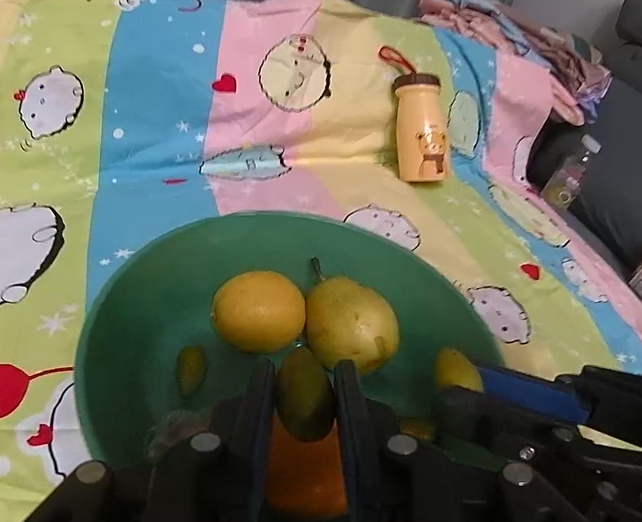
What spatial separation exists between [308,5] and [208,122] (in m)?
0.182

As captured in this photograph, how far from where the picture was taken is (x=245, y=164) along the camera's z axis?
43.4cm

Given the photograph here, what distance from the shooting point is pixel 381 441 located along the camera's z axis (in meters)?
0.081

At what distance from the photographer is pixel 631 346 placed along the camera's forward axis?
35.0cm

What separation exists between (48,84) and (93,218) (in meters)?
0.164

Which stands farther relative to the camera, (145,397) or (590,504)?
(145,397)

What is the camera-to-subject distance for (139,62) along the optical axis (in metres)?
0.327

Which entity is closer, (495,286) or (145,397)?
(145,397)

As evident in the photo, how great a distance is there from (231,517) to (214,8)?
472 millimetres

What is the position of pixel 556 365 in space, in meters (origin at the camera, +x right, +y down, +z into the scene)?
(0.214, 0.092, 0.286)

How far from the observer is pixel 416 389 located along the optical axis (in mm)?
230

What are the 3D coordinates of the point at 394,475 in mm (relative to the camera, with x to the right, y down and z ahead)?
(16, 46, 72)

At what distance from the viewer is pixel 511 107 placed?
0.565 meters

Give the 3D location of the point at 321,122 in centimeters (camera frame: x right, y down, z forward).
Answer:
(0.2, -16.9, 44.0)

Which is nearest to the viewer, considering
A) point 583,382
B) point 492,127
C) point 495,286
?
point 583,382

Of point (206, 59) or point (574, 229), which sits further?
point (574, 229)

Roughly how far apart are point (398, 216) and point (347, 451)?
1.122 feet

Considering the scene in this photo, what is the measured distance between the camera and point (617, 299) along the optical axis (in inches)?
17.05

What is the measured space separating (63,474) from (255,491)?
0.159 meters

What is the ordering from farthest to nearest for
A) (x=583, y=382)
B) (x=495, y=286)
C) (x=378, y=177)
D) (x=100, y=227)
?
(x=378, y=177), (x=495, y=286), (x=100, y=227), (x=583, y=382)

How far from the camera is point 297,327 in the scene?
230mm

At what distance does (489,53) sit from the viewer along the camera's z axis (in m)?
0.538

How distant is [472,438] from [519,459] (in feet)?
0.064
